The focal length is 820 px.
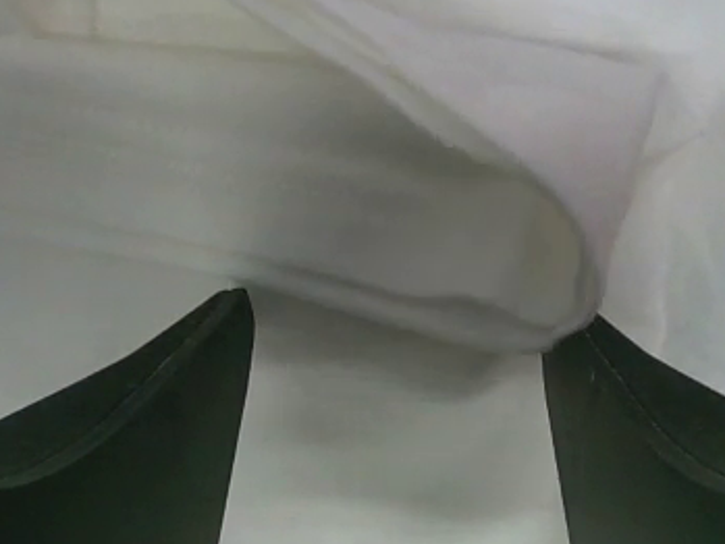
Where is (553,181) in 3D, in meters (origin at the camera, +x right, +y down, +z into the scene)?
(0.035, -0.017, 0.148)

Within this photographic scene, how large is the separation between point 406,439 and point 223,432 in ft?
0.198

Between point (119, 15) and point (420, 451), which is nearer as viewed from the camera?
point (119, 15)

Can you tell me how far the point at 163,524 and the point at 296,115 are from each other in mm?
75

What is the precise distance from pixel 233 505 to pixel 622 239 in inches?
4.35

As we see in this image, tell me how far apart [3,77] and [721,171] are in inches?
5.35

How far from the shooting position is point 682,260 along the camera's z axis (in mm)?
159

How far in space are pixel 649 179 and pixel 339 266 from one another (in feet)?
0.205

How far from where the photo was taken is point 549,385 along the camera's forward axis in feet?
0.463

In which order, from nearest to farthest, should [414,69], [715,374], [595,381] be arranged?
[595,381]
[414,69]
[715,374]

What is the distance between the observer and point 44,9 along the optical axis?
15.0 cm

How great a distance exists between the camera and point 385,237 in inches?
6.19

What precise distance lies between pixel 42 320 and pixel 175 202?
4.4 centimetres

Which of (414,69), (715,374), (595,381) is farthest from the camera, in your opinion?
(715,374)

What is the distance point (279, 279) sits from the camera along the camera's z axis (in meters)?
0.166

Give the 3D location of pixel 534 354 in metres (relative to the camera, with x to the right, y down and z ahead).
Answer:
(0.036, 0.017, 0.167)

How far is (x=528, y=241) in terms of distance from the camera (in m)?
0.154

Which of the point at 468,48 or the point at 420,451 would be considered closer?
the point at 468,48

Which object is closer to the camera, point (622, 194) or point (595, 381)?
point (595, 381)

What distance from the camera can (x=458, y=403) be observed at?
0.178 m

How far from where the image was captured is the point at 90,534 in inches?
3.32

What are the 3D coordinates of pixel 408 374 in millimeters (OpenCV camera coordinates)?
(10, 22, 176)

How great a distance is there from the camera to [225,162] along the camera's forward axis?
0.508 ft
